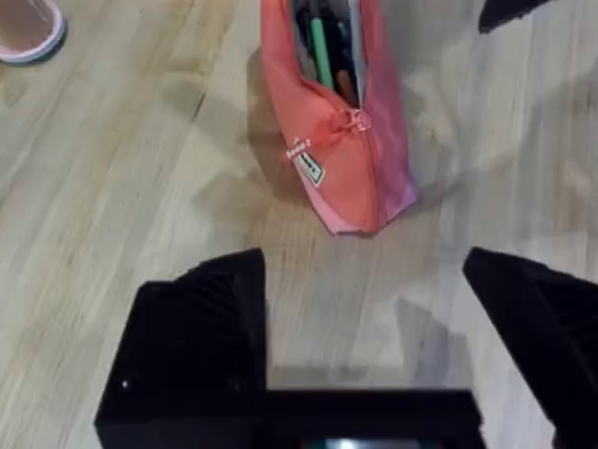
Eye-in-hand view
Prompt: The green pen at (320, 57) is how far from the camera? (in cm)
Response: 38.0 centimetres.

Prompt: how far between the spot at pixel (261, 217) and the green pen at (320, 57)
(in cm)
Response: 14.1 centimetres.

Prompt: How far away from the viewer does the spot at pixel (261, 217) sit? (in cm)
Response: 37.7 centimetres.

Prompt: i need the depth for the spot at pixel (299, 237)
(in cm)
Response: 37.1 centimetres.

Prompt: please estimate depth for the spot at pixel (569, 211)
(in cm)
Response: 38.2 centimetres.

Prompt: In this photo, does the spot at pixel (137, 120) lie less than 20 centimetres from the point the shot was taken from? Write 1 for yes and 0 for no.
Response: 0

